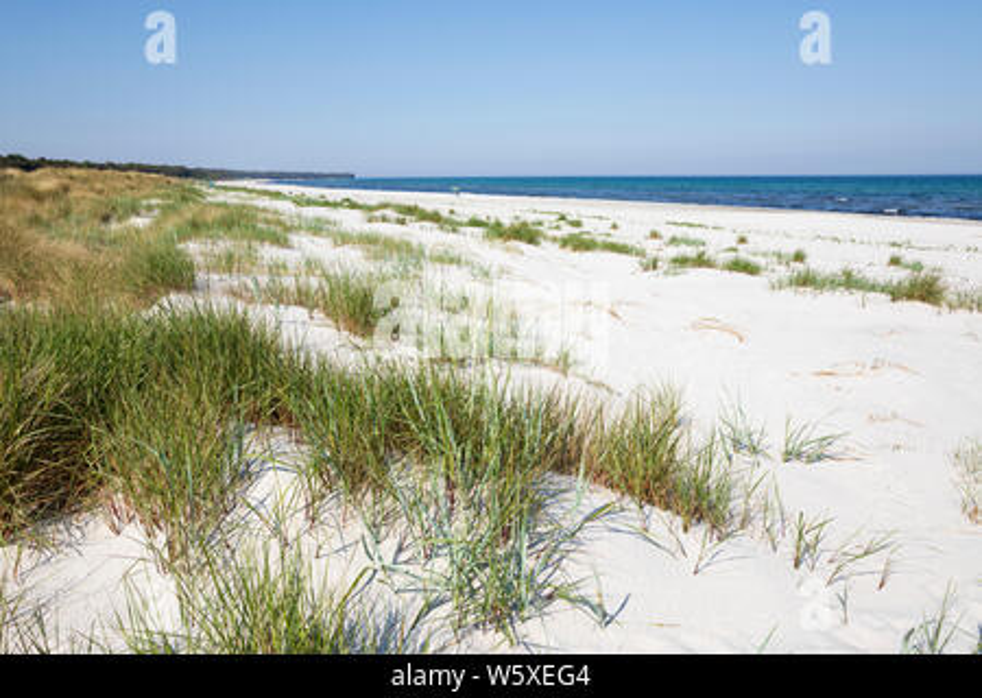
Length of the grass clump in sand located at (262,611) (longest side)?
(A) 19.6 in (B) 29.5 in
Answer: B
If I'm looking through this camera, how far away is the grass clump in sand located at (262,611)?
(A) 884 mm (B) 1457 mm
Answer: B
